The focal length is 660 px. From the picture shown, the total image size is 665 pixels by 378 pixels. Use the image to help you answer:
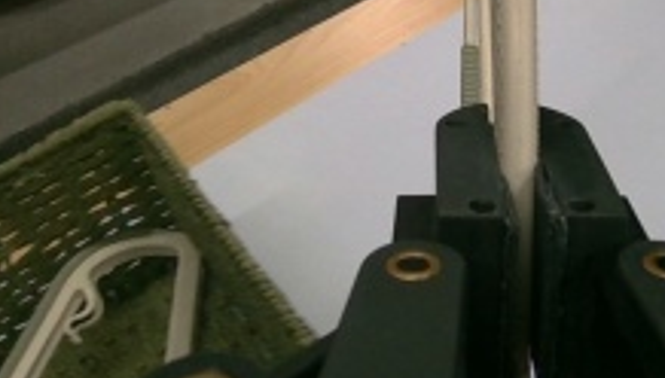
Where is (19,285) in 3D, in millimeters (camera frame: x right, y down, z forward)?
(-159, 48, 375)

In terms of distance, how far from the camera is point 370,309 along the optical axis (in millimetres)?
67

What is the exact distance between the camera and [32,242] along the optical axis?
364mm

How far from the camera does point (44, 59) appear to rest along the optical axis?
1587mm

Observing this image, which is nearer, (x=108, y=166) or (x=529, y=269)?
(x=529, y=269)

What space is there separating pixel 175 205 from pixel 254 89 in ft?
0.649

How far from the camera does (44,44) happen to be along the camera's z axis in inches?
63.89

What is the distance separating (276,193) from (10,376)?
183 millimetres

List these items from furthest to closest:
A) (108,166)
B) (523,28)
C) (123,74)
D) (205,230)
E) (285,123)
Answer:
(123,74) > (285,123) > (108,166) > (205,230) > (523,28)

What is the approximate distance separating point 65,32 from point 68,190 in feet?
4.705

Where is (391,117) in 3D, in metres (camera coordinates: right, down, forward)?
(0.045, -0.053, 0.485)

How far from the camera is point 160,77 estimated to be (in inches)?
58.78

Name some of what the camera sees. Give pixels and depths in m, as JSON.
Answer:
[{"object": "basket", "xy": [32, 199], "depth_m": 0.349}]

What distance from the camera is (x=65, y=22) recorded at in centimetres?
167.6

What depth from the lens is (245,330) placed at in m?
0.384

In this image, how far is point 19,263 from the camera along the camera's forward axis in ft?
1.207

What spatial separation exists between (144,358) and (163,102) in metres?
1.114

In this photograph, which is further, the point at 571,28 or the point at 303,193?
the point at 571,28
